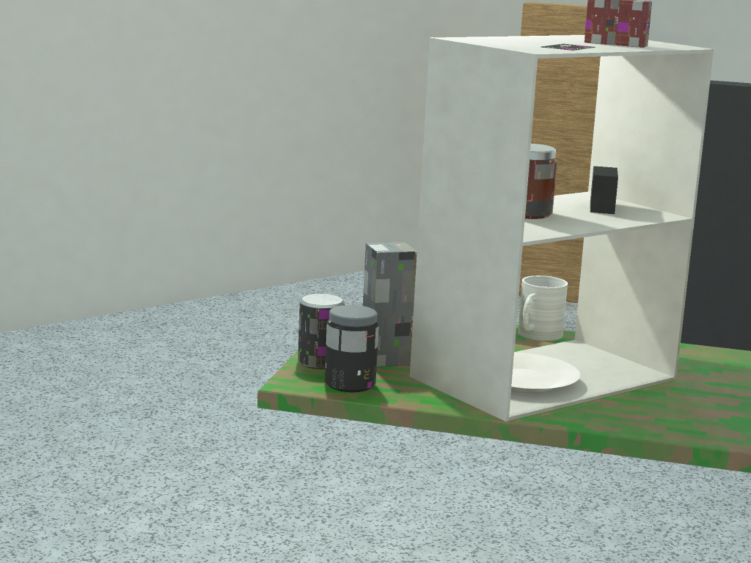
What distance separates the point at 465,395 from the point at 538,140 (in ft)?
9.805

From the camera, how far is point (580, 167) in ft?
16.302

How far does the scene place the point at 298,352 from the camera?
7.381 feet

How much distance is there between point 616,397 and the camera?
216.8 cm

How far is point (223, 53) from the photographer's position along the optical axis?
472.9cm

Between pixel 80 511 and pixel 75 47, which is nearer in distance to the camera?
pixel 80 511

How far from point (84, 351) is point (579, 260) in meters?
1.867

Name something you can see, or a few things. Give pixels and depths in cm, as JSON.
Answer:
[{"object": "box", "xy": [391, 298], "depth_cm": 223.1}]

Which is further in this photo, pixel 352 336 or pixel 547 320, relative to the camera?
pixel 547 320

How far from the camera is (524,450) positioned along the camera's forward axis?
3.652 m

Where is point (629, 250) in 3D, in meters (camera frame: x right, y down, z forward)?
(0.431, -0.053, 2.308)

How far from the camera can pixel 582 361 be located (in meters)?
2.323

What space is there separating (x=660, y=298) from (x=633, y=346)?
10.8 centimetres

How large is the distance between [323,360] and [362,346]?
0.135 metres

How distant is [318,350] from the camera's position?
2.218 m

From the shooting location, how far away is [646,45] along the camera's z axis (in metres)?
2.107

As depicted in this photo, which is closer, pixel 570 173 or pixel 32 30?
pixel 32 30

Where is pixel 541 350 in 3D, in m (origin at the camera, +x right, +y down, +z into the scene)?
(0.289, 0.119, 2.371)
